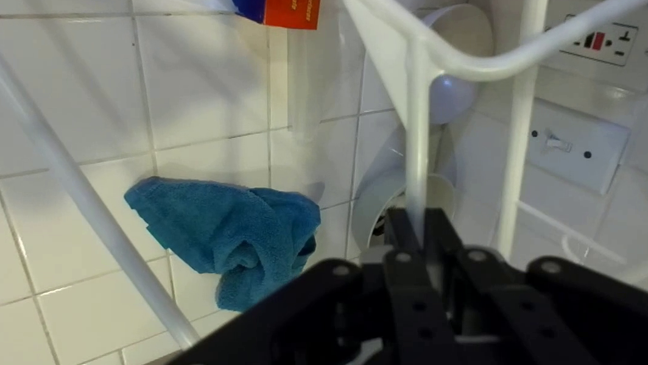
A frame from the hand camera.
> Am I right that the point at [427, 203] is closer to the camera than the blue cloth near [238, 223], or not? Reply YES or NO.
NO
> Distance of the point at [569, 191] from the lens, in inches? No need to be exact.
Depth: 18 in.
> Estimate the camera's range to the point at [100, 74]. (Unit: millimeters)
Its depth is about 346 mm.
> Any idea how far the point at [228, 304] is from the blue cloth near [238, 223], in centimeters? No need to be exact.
About 11 cm apart.
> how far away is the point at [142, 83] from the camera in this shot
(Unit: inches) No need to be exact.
14 in or so.
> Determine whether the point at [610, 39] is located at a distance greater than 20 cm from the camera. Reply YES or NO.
YES
